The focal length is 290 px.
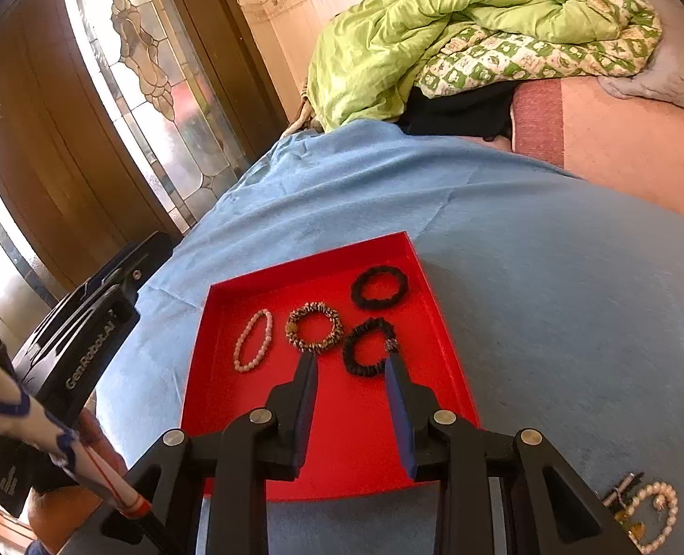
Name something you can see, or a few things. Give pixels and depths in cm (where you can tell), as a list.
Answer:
- pink bead bracelet (253,340)
- black beaded bracelet (369,347)
- red tray (345,451): 19.4 cm
- leopard-patterned bracelet (314,327)
- black scrunchie (379,286): 29.9 cm

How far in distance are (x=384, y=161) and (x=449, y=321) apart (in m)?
0.314

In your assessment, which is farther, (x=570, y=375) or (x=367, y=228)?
(x=367, y=228)

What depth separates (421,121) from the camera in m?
0.522

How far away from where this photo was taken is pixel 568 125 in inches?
13.02

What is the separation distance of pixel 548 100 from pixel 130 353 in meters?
0.796

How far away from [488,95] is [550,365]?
0.496 meters

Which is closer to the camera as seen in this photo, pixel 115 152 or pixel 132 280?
pixel 132 280

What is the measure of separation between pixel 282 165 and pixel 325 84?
0.739 feet

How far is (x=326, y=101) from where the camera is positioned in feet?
1.898

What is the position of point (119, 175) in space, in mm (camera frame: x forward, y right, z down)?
(639, -667, -310)

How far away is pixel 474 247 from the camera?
30.7 centimetres

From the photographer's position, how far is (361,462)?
0.608 ft

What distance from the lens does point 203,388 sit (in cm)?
25.3

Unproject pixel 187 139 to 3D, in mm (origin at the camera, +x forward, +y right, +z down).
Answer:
(790, -516, -461)

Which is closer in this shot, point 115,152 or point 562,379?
point 562,379

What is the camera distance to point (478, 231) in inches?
12.69

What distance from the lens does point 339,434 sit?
0.205m
